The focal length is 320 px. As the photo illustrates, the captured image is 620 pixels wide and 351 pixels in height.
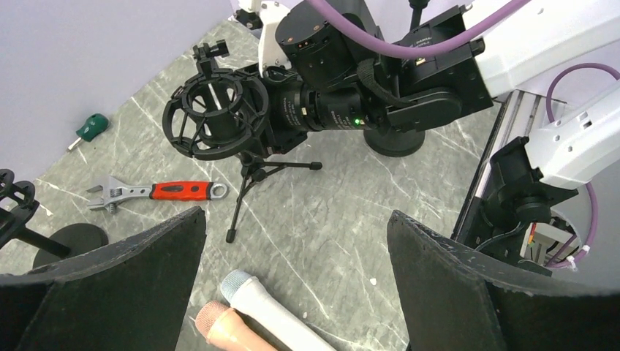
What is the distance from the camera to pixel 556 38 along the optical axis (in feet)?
0.686

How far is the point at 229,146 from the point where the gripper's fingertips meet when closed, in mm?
168

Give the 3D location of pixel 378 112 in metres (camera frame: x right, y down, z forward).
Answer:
(0.062, -0.058, 0.282)

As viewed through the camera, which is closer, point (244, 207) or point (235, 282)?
point (235, 282)

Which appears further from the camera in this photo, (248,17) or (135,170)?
(135,170)

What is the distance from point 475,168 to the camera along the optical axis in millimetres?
533

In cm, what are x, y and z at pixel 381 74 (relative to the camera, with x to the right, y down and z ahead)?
(5.6, -8.0, 24.4)

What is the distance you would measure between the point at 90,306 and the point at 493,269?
0.097m

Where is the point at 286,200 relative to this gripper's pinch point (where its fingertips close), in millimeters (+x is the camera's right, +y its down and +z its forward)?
(-31, 21, 378)

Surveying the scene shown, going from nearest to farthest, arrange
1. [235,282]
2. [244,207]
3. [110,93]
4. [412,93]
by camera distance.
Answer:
[412,93] → [235,282] → [244,207] → [110,93]

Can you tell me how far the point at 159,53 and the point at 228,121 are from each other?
553 mm

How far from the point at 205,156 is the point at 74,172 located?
46.2 cm

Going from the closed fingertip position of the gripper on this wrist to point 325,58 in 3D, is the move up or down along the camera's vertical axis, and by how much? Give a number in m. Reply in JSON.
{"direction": "up", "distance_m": 0.107}

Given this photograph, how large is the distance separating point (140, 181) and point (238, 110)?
0.372 meters

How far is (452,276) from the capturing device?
84 mm

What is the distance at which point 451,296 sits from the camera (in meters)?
0.085

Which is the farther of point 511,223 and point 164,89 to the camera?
point 164,89

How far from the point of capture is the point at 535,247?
451mm

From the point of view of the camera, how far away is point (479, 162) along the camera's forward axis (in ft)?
1.766

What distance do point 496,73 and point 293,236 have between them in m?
0.352

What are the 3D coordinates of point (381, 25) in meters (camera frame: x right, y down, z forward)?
(0.152, -0.318, 0.660)

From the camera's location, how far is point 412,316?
114mm

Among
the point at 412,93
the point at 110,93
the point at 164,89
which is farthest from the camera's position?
the point at 164,89

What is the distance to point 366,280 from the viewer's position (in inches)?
17.68

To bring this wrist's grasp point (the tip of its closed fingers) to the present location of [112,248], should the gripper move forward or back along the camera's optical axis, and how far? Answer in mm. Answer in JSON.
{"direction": "back", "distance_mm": 57}

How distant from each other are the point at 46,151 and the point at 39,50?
0.182 meters

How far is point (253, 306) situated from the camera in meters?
0.404
